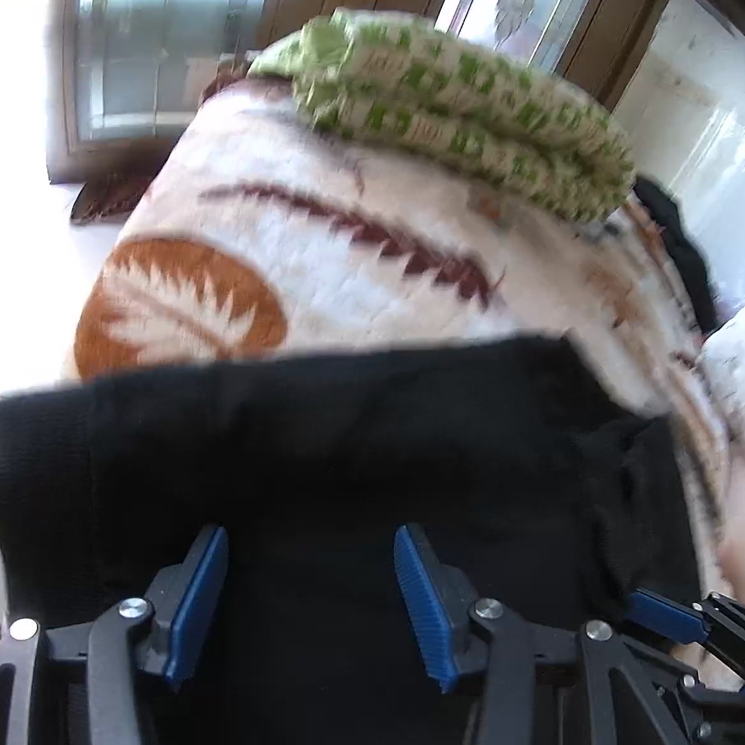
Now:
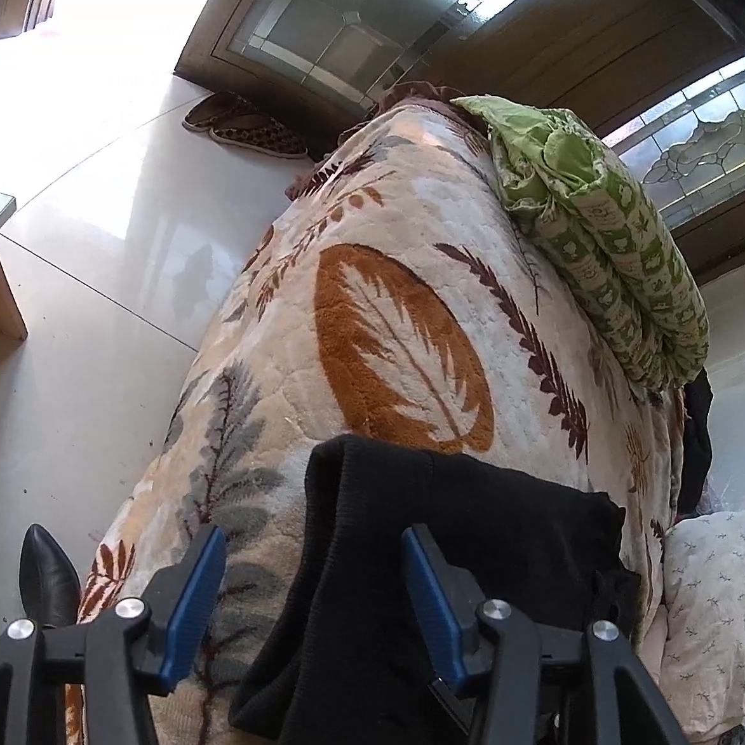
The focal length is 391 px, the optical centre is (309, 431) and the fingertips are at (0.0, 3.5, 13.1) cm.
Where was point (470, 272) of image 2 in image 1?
[244, 196]
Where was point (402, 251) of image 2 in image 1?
[160, 220]
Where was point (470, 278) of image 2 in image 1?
[244, 200]
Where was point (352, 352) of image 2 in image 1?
[98, 332]
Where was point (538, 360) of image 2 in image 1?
[371, 232]
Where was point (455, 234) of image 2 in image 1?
[226, 174]
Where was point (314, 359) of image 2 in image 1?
[71, 354]
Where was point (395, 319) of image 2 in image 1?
[142, 280]
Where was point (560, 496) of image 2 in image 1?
[415, 356]
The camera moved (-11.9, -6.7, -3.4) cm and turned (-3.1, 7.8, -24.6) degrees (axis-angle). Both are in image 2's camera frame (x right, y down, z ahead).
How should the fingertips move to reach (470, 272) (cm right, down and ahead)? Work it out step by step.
Same point in image 1: (244, 196)
Lens distortion: too large to triangulate
Depth: about 25.3 cm
Right of the camera: about 11.8 cm
Down from the camera: about -11.7 cm
Offset = (right, down, depth) - fingertips = (11.8, -11.7, 25.3) - (0.0, 3.5, 13.1) = (11.8, -15.2, 12.2) cm
Between the fingers? no
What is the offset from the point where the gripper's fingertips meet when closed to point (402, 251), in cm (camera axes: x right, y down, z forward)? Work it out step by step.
Same point in image 1: (160, 220)
Lens distortion: too large to triangulate
Depth: about 23.4 cm
Right of the camera: about 6.2 cm
Down from the camera: about -11.9 cm
Offset = (right, down, depth) - fingertips = (6.2, -11.9, 23.4) - (0.0, 3.5, 13.1) = (6.2, -15.4, 10.3) cm
Between the fingers? no
